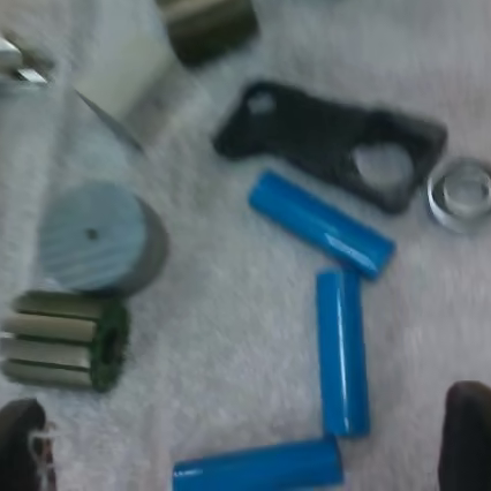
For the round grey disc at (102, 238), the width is 5.3 cm.
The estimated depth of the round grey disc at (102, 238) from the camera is 28.6 cm.
